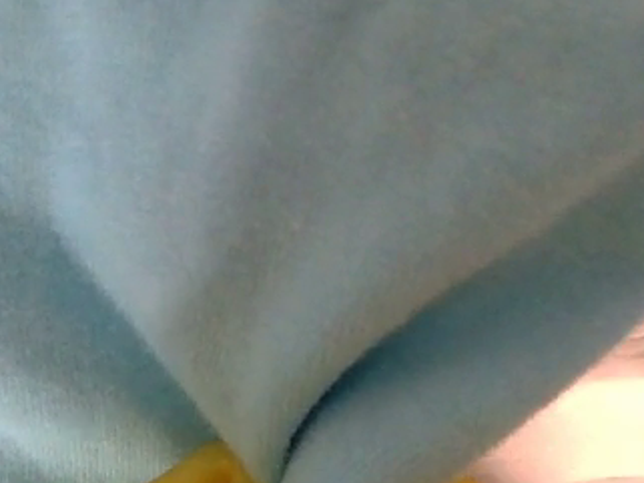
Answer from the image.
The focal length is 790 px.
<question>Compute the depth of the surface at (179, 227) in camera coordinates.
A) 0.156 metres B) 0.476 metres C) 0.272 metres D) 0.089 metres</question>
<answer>D)</answer>
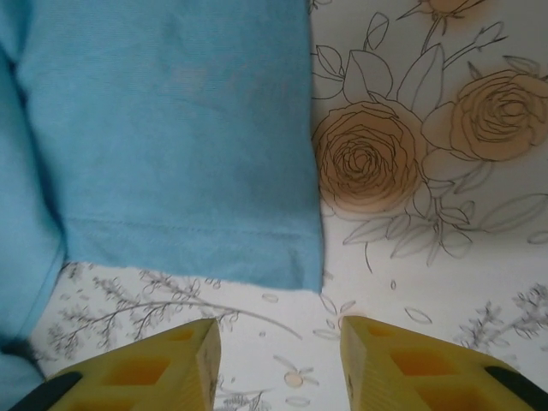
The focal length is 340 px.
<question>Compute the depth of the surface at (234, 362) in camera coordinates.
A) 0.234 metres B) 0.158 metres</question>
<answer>B)</answer>
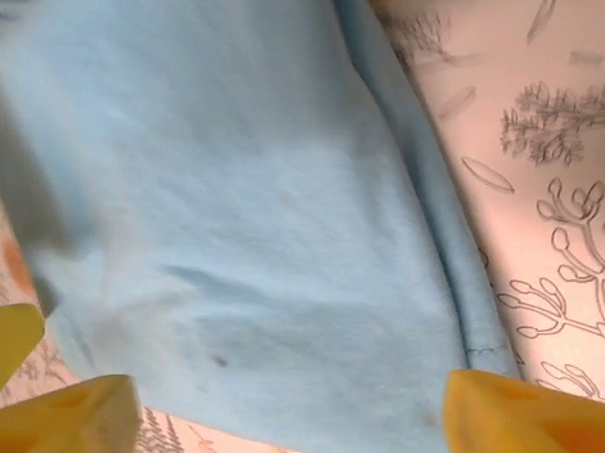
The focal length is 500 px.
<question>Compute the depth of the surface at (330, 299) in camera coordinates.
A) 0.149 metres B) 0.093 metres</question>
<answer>A)</answer>
